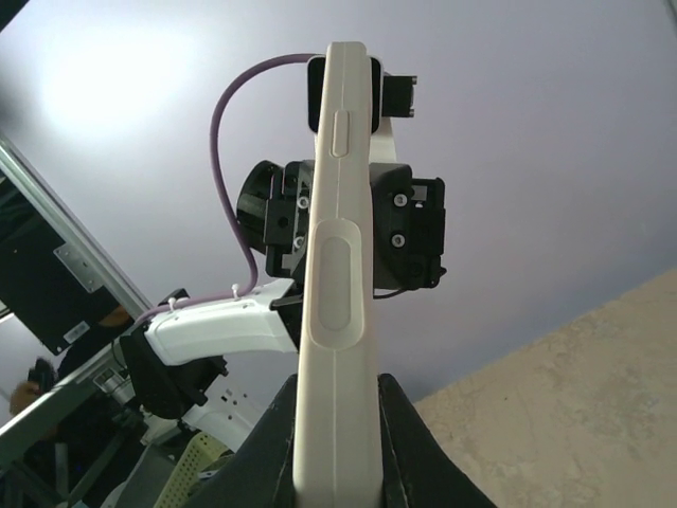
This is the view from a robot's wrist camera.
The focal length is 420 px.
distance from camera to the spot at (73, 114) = 71.3 centimeters
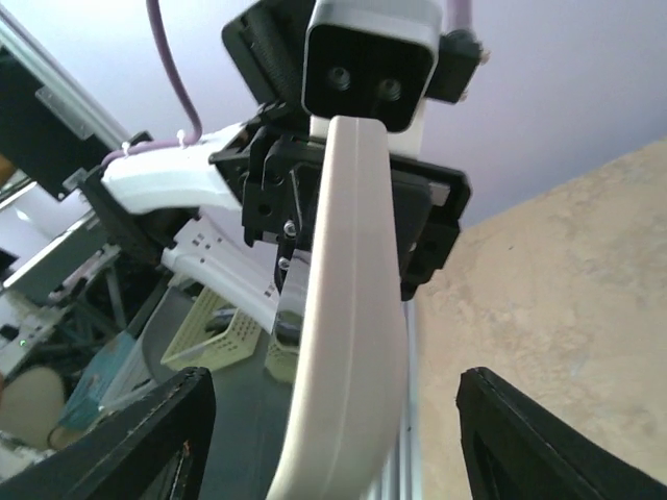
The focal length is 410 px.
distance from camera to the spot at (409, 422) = 50.5 centimeters
